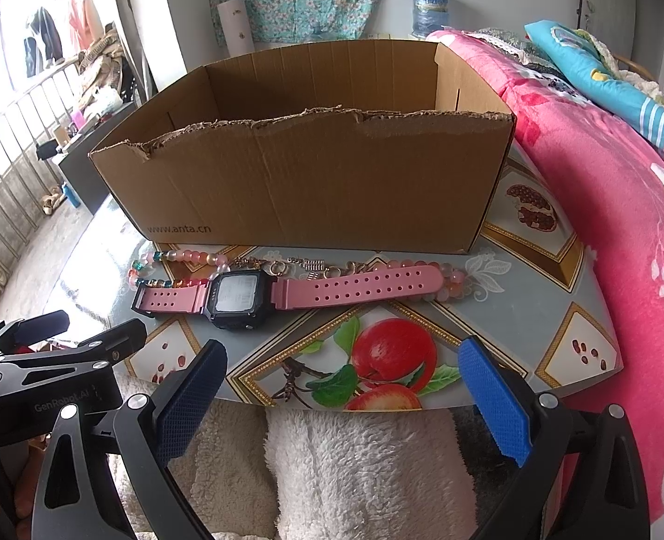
[INFO] the pink-strapped digital watch at 292,292 depth from viewpoint: 18.6 cm
[INFO] the round table at 520,290 depth from viewpoint: 17.2 cm
[INFO] the point at 223,395 depth from viewpoint: 15.9 cm
[INFO] the white fluffy fabric at 370,476 depth from viewpoint: 13.8 cm
